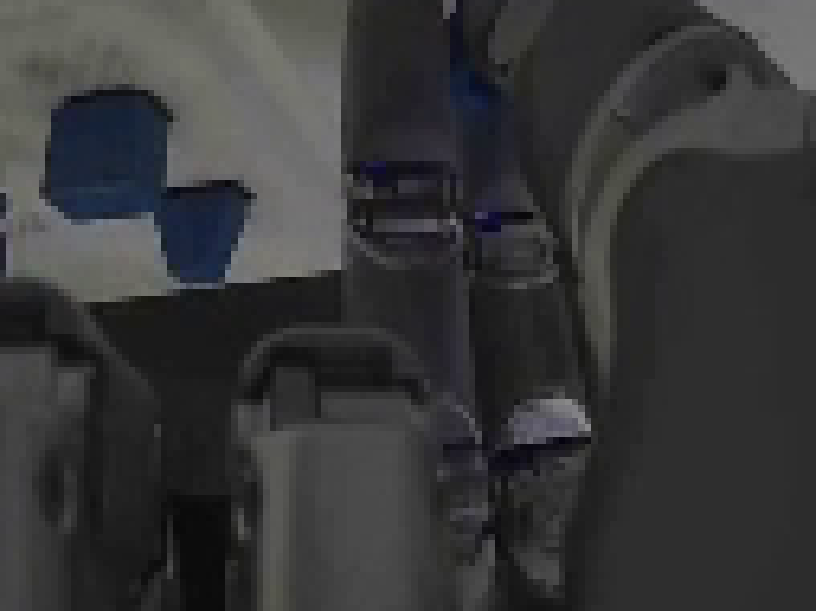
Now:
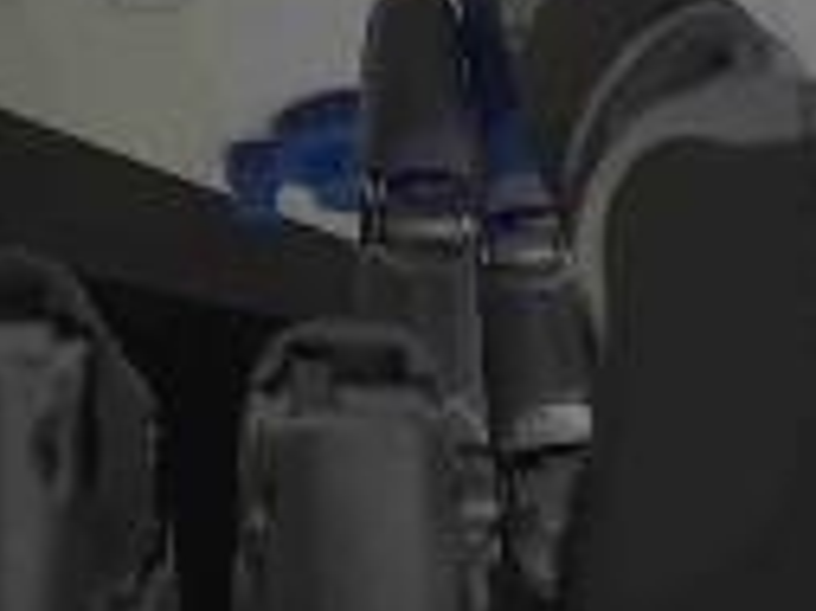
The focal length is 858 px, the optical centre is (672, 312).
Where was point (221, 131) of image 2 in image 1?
out of view
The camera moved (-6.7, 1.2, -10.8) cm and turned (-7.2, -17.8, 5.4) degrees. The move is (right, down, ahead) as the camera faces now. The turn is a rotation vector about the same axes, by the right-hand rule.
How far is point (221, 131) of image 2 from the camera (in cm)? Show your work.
Match in image 1: out of view, so can't triangulate
Depth by eye ≈ 26.1 cm
